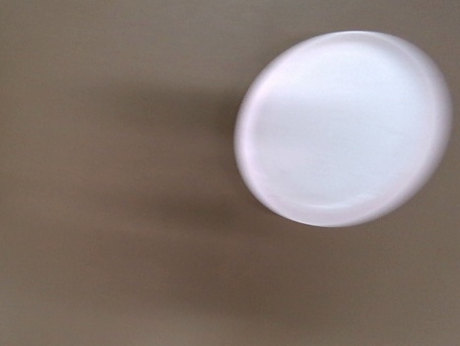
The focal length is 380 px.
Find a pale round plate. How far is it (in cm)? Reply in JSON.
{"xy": [343, 129], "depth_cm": 37.4}
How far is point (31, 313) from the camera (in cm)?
52.4
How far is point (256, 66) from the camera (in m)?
0.365
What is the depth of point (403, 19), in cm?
33.3
